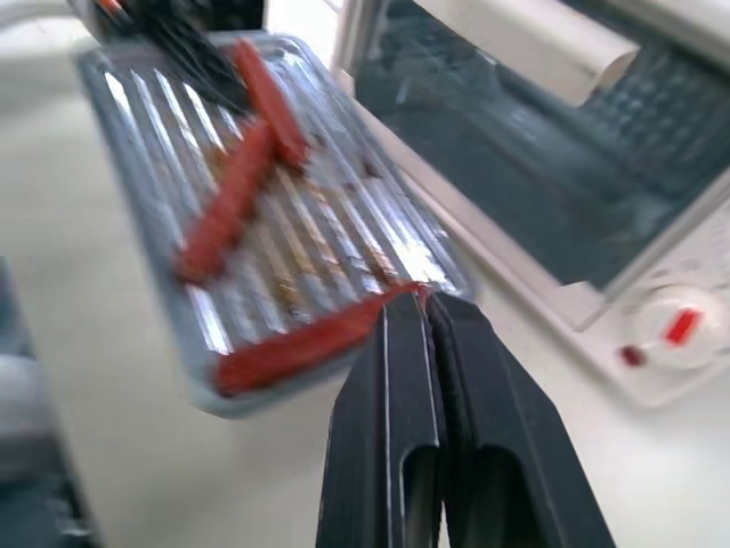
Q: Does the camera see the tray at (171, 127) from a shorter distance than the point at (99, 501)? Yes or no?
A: no
